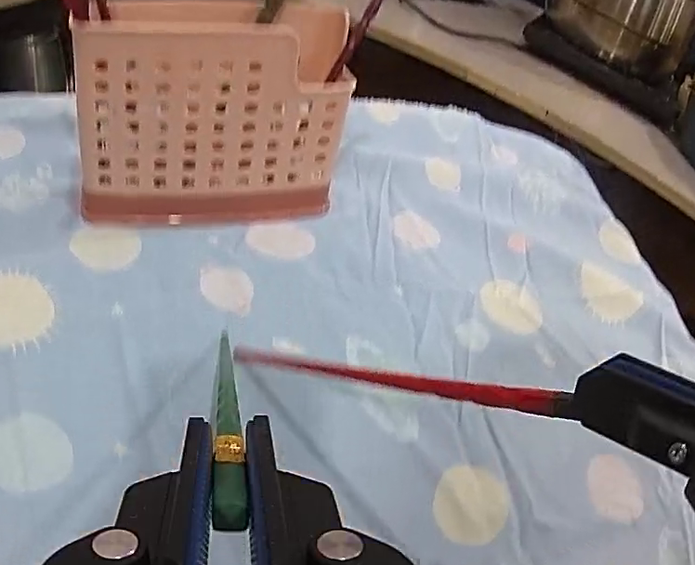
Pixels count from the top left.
Need depth of pixel (x=11, y=203) from the camera.
(A) 155 cm (B) 322 cm (C) 36 cm (D) 75 cm
Answer: (C)
Is distance camera to pixel (x=373, y=196) smaller than 82 cm?
(A) No (B) Yes
Answer: (B)
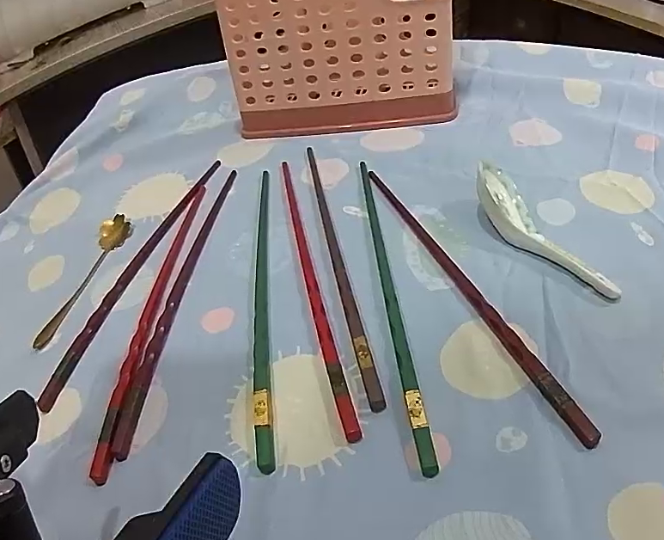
Need depth of pixel (x=140, y=316) from the camera.
(A) 127 cm (B) 31 cm (C) 63 cm (D) 15 cm
Answer: (B)
Is distance camera to pixel (x=459, y=76) smaller than 30 cm?
(A) Yes (B) No
Answer: (B)
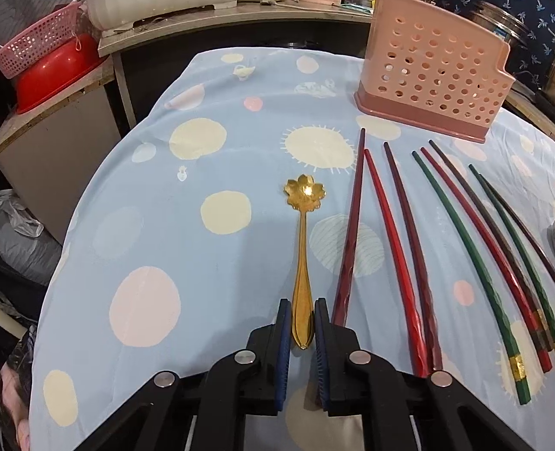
Need depth of pixel (x=478, y=237) from the camera.
(A) 17 cm (B) 12 cm
Answer: (A)
Is distance camera to pixel (x=168, y=239) smaller than 7 cm?
(A) Yes (B) No
Answer: (B)
